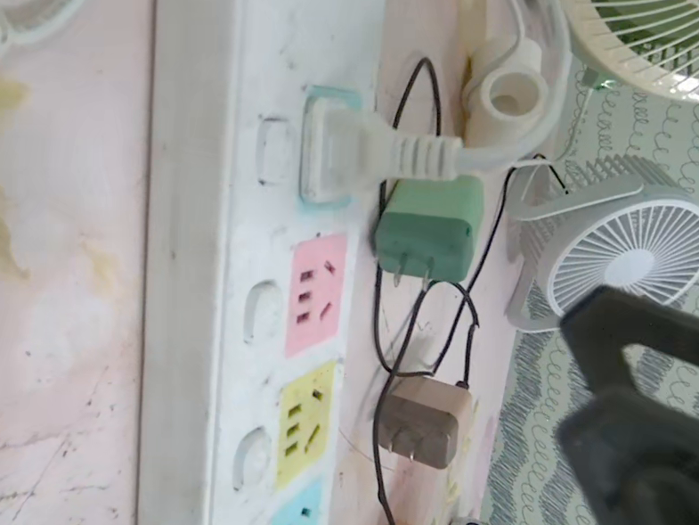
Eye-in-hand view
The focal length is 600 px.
Input: What's the distance to point x=658, y=0 from the camera position? Give it in millimetres.
Output: 410 mm
Input: Looking from the camera, how much further away is point x=684, y=272 than point x=133, y=353? Give it in millimetres.
Output: 384 mm
Input: What's the depth of point x=386, y=199 in this frame? Give it in millimetres.
Output: 287 mm
Input: i need the depth for point x=472, y=17
Give it in millimetres.
Output: 341 mm
Input: Can you see whether point x=424, y=107 or point x=52, y=3 is farther from the camera?
Output: Point x=424, y=107
